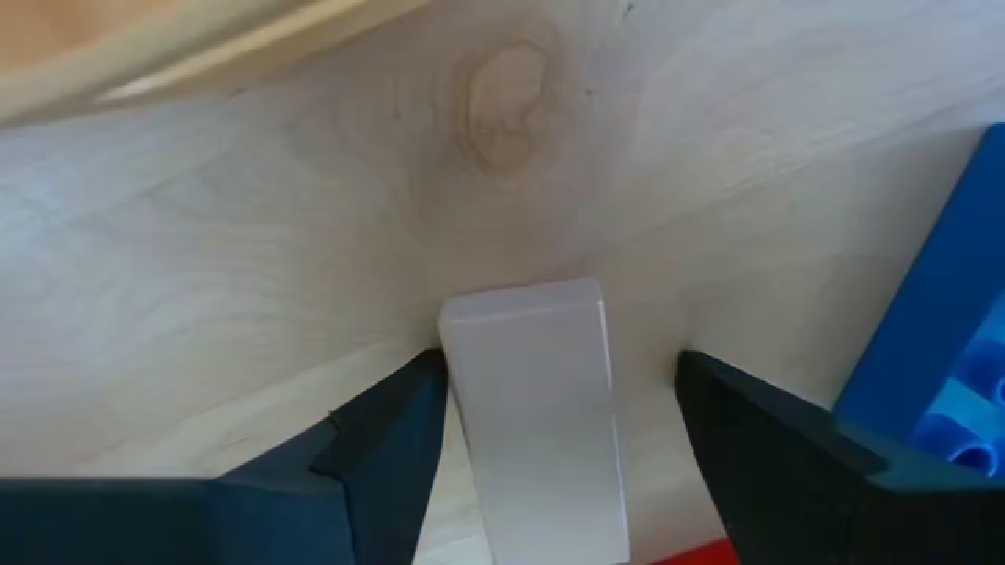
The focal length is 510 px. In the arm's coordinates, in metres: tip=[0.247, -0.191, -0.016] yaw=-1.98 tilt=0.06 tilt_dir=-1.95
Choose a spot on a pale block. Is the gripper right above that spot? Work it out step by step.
Pale block: at (531, 411)
Where the gripper would land: (554, 375)
Error right in the picture ≈ -0.007 m
Error up in the picture ≈ -0.002 m
Picture right, in the arm's axes = (cos(yaw), sin(yaw)) = (cos(-1.98), sin(-1.98)) = (-0.398, -0.917)
Picture up, in the arm's axes = (-sin(yaw), cos(yaw)) = (0.917, -0.398)
Move = error right × picture right + error up × picture up = -0.007 × (-0.398, -0.917) + (-0.002) × (0.917, -0.398) = (0.001, 0.007) m
New position = tip + move = (0.247, -0.191) + (0.001, 0.007) = (0.248, -0.184) m
Length of the move = √(0.001² + 0.007²) = 0.007 m
Lined up (within 0.02 m)? 0.007 < 0.02, so yes
